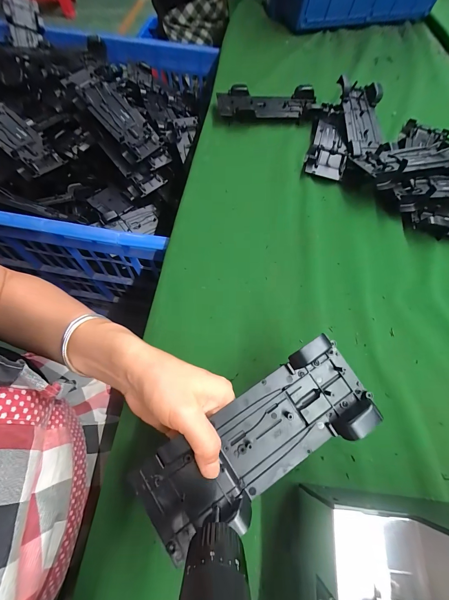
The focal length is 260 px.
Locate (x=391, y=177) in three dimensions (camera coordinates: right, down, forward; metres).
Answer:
(0.247, -0.181, 0.388)

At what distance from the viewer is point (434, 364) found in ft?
1.019

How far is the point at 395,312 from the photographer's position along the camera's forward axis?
33.8 centimetres

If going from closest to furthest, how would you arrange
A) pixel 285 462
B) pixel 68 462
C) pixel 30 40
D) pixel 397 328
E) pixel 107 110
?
pixel 285 462
pixel 68 462
pixel 397 328
pixel 107 110
pixel 30 40

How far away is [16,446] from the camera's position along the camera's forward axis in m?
0.180

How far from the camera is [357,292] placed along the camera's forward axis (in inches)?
13.63

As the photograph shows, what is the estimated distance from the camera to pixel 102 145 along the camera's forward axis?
1.735 ft

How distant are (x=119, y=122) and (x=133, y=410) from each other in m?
0.536

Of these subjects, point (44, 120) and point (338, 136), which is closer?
point (338, 136)

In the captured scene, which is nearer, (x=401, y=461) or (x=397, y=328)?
(x=401, y=461)

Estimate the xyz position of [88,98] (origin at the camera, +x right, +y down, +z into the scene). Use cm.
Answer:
(-25.7, -38.0, 49.7)

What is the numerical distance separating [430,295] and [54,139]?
0.701m

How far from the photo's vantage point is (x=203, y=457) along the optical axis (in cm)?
18.5

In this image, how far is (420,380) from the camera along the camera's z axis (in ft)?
0.986

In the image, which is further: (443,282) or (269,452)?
(443,282)

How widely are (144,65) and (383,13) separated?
65.3cm

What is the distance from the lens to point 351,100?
0.469 m

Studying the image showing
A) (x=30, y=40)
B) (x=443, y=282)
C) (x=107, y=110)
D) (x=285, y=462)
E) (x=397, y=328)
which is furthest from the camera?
(x=30, y=40)

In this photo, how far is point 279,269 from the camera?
0.357 m

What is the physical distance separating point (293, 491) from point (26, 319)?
305 mm

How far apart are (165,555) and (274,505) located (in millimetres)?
100

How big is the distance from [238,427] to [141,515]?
126 mm

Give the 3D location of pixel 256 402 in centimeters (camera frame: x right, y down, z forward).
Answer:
(2.7, 8.5, 21.8)
